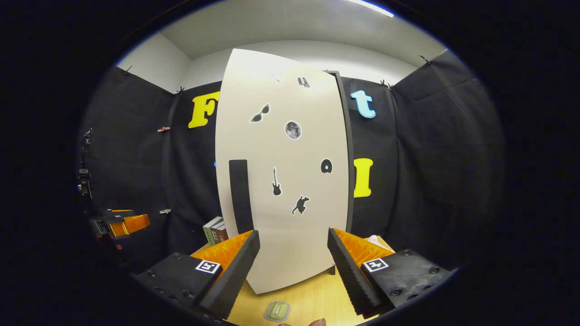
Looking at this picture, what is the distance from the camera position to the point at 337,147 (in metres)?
0.352

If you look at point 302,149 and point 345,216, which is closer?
point 302,149

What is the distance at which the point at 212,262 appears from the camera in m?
0.071

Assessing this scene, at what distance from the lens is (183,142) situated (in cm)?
65.3

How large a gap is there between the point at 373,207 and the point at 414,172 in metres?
0.395

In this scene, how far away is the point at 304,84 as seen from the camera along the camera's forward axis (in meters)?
0.301

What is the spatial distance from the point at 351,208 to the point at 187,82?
1.255 metres

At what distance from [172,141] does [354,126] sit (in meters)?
1.117

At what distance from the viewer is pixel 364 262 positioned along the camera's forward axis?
71mm

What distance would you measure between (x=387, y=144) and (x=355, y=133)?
0.263 meters

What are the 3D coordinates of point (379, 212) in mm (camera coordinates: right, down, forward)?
(640, 373, 857)

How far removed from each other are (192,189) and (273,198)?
0.658 m

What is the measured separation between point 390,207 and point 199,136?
1365mm

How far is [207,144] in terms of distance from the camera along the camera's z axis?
688 millimetres

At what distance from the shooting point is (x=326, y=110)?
13.16 inches

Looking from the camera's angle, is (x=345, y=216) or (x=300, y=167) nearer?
(x=300, y=167)

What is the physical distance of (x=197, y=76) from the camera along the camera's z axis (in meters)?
0.681

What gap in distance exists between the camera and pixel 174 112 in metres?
0.627

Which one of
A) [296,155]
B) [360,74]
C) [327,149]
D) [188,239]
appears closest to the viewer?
[296,155]

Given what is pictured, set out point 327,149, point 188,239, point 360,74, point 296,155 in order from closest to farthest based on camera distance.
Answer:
point 296,155 < point 327,149 < point 188,239 < point 360,74

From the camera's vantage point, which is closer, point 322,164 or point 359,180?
point 322,164

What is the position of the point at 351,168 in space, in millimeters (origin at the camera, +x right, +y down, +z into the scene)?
(168, 5, 376)

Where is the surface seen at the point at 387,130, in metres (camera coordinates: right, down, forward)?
(0.676, -0.284, 0.825)
